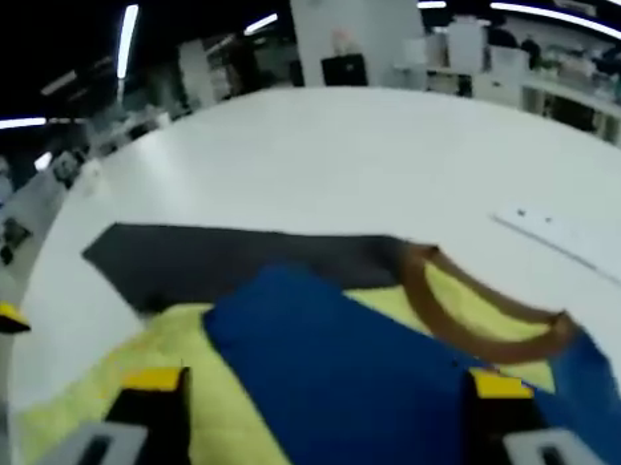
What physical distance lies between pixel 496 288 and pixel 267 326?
17.1 cm

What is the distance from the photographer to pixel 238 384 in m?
0.151

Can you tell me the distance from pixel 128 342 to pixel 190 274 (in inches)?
3.51

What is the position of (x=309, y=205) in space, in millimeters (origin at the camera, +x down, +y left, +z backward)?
(-31, 2, -316)

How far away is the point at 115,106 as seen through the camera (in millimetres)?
3913

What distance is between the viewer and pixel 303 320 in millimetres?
180

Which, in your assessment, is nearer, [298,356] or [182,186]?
[298,356]

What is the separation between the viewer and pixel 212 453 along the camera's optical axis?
4.50 inches

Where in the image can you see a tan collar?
[480,326]

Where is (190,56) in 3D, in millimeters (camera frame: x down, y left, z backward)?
(-3456, 2362, -4307)

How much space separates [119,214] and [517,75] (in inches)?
93.72

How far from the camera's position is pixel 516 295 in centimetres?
16.4

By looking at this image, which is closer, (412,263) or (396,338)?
(396,338)

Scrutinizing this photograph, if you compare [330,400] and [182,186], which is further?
[182,186]

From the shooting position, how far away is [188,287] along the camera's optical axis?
0.754ft

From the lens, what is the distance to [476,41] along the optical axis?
1.445 meters

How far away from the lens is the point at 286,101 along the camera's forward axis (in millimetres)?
1002

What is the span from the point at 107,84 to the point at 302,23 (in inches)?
155.73
